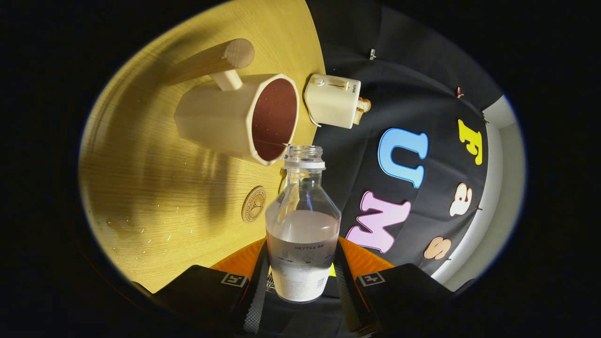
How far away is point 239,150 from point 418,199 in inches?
34.33

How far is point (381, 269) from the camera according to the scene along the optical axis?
7.5cm

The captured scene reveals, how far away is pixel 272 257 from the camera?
106mm

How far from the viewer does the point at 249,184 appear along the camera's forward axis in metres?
0.284

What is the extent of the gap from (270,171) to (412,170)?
2.328ft

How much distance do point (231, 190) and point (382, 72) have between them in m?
1.127

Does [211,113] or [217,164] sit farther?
[217,164]

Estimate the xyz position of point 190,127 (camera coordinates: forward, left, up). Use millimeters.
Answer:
(103, 101, 48)

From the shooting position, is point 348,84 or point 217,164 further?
point 348,84

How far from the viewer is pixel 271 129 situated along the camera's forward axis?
138 mm

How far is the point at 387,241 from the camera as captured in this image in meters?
0.672

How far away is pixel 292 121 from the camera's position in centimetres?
13.8

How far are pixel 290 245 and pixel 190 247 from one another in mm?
171

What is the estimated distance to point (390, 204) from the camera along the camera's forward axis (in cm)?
67.9

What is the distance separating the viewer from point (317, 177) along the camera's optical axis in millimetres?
109

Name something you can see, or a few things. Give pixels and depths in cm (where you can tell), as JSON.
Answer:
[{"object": "cream toaster", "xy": [333, 101], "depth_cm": 37.5}, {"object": "wooden table", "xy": [155, 188]}, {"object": "small round wooden coaster", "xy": [254, 203], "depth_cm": 30.1}]

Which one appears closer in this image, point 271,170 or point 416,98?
point 271,170

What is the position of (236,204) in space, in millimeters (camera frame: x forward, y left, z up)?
(255, 122, -62)
